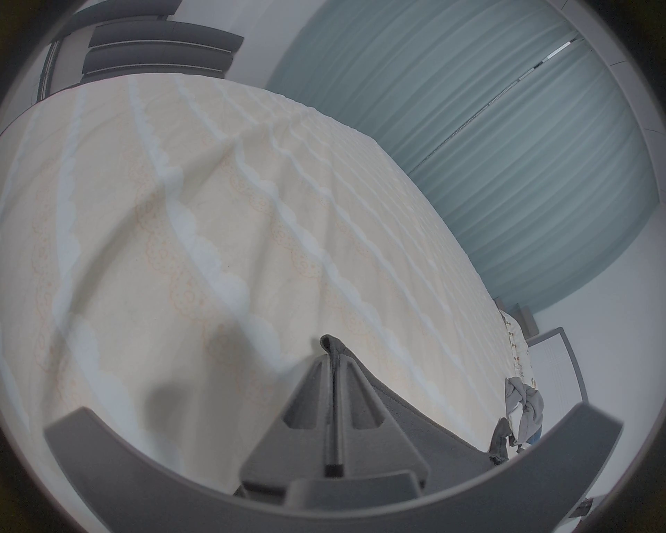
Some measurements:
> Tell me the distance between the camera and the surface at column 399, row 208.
Somewhere near 37.3 centimeters.
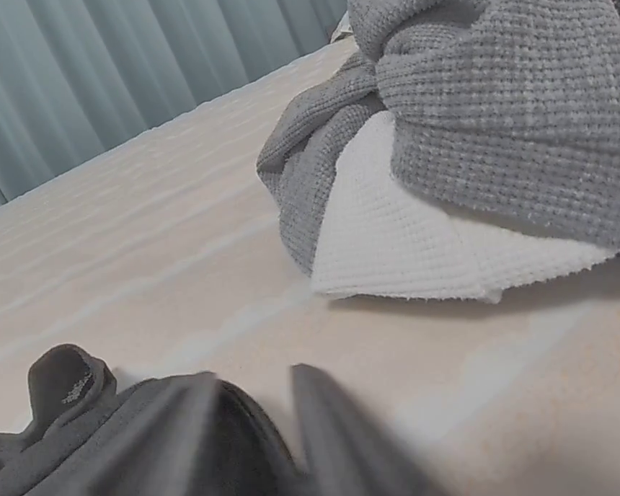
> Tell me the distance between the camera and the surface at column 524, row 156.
Somewhere near 8.6 centimeters.
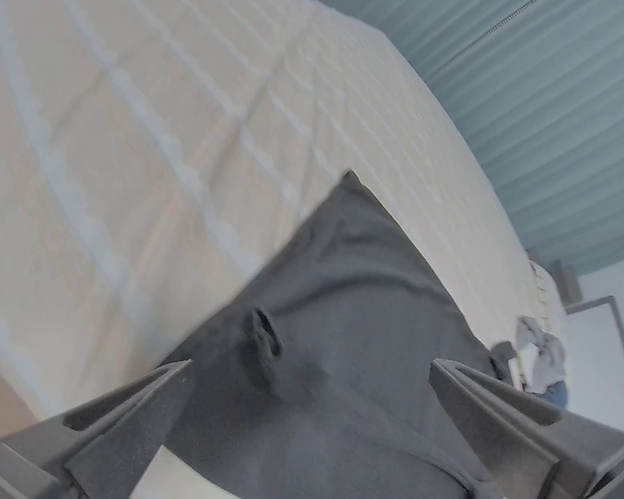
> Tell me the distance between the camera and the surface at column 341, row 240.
Somewhere near 23.2 centimeters.
